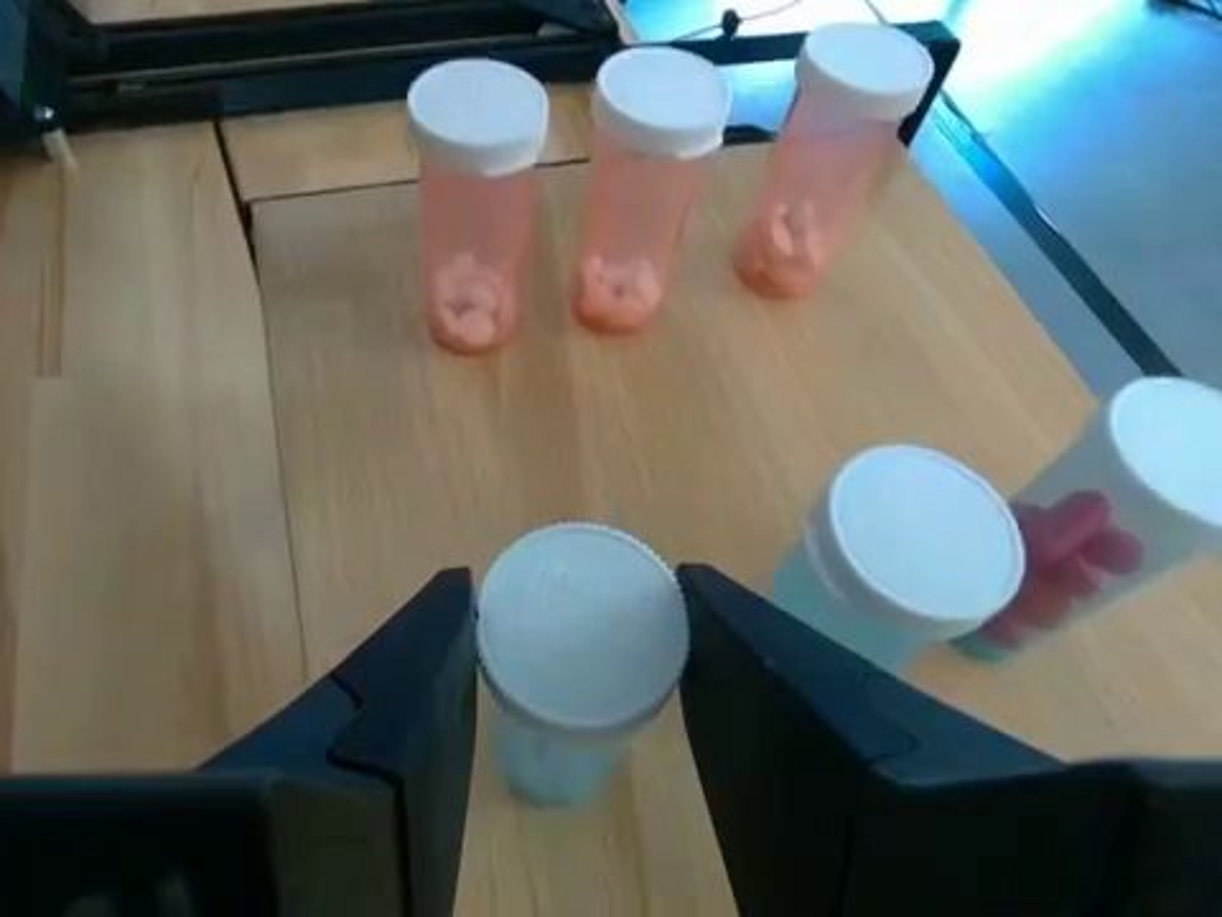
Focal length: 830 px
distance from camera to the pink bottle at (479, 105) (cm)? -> 15.3 cm
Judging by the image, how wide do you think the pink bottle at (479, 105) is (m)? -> 0.023 m
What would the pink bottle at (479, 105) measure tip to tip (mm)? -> 64 mm
